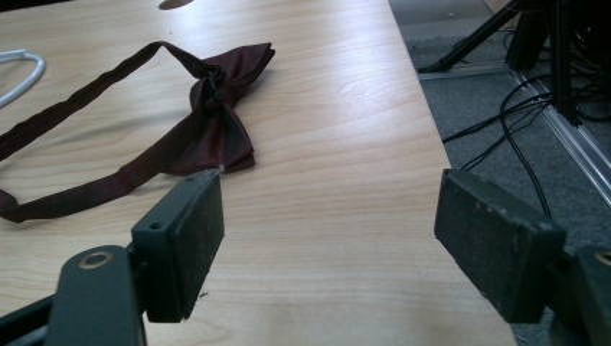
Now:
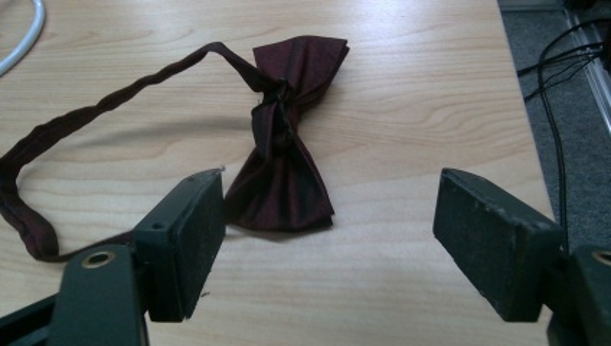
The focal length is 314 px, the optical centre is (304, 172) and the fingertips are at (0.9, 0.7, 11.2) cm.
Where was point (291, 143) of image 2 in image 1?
[220, 105]
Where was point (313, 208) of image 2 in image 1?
[236, 149]
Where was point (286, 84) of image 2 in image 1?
[218, 69]
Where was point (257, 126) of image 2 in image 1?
[192, 97]
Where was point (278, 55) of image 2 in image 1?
[220, 60]
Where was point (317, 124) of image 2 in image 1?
[251, 105]
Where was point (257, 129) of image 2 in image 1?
[192, 99]
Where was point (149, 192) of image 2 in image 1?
[106, 166]
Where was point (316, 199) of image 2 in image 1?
[239, 143]
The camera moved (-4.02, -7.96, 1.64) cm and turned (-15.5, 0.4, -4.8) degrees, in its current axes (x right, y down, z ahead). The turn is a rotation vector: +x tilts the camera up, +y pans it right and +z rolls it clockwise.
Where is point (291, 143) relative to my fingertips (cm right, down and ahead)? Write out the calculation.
Same point in image 1: (220, 105)
Lens distortion: small
With the camera's turn undone = (220, 105) rotated by (15.5, -0.4, 4.8) degrees = (219, 0)
Disparity in y = 0 - 143 = -143 px
Pixels from centre = 0 - 172 = -172 px
Depth = (focal length * move down - pixels from centre * move ahead) / disparity = (314 * (-7.96) - (-172) * 1.64) / (-143) = (-2499.44 - (-282.08)) / (-143) = -2217.36 / (-143) = 15.5 cm
Right of the camera = (x - centre x) * depth / focal length = (291 - 304) * 15.5 / 314 = -0.6 cm
Down from the camera = (y - centre y) * depth / focal length = (143 - 172) * 15.5 / 314 = -1.4 cm
From the fingertips = (right, down, depth) - fingertips = (-0.6, -1.4, 15.5) - (0.9, 0.7, 11.2) = (-1.5, -2.1, 4.3) cm
Would the fingertips close on that exact spot? no
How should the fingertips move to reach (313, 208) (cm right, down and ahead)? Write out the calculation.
Same point in image 1: (236, 149)
Lens distortion: small
With the camera's turn undone = (236, 149) rotated by (15.5, -0.4, 4.8) degrees = (235, 53)
Disparity in y = 53 - 208 = -155 px
Pixels from centre = 53 - 172 = -119 px
Depth = (focal length * move down - pixels from centre * move ahead) / disparity = (314 * (-7.96) - (-119) * 1.64) / (-155) = (-2499.44 - (-195.16)) / (-155) = -2304.28 / (-155) = 14.9 cm
Right of the camera = (x - centre x) * depth / focal length = (313 - 304) * 14.9 / 314 = 0.4 cm
Down from the camera = (y - centre y) * depth / focal length = (208 - 172) * 14.9 / 314 = 1.7 cm
From the fingertips = (right, down, depth) - fingertips = (0.4, 1.7, 14.9) - (0.9, 0.7, 11.2) = (-0.5, 1.0, 3.7) cm
Would the fingertips close on that exact spot? no
